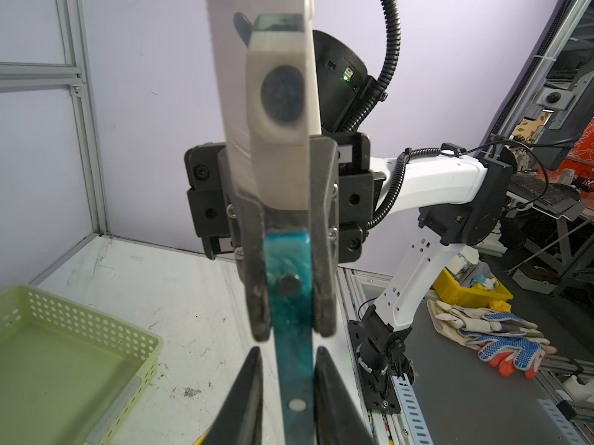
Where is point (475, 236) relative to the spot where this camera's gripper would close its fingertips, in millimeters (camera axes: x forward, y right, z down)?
(271, 257, -31)

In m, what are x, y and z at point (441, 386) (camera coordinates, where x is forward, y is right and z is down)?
(0.582, 0.327, 0.348)

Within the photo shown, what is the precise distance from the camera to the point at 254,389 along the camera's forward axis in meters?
0.072

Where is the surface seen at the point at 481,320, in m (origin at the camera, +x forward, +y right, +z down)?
(0.724, 0.519, 0.258)

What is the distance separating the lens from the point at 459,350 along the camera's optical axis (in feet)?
2.252

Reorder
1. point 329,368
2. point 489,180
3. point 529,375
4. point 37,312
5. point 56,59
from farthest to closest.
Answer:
point 529,375
point 56,59
point 37,312
point 489,180
point 329,368

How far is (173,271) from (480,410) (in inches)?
30.59

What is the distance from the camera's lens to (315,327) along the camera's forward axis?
7.1 centimetres

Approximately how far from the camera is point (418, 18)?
54.0 centimetres

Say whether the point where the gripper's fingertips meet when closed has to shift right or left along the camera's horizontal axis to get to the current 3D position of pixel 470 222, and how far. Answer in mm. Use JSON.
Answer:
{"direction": "right", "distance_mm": 243}

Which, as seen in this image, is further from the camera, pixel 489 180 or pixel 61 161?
pixel 61 161

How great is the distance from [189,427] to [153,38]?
715mm

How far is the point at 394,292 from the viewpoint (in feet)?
1.602

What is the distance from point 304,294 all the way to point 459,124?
0.750 metres

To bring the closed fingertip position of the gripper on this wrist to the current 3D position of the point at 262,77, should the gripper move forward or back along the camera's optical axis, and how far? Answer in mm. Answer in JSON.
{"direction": "back", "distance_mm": 44}

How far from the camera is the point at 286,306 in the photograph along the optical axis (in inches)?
2.70

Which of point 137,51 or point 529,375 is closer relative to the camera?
point 137,51

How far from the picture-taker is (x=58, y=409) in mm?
372

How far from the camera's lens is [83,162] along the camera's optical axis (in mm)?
632

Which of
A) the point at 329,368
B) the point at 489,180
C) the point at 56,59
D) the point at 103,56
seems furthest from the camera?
the point at 103,56

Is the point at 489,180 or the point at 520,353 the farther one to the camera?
the point at 520,353

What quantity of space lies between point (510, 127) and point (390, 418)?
2.243 ft

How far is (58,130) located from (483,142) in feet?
3.397

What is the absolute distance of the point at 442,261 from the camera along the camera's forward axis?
16.37 inches

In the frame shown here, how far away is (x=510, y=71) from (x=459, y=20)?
17.4 centimetres

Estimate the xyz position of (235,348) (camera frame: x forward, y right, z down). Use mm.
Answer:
(529, -131, 249)

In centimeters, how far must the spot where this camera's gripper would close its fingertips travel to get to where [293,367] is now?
1.8
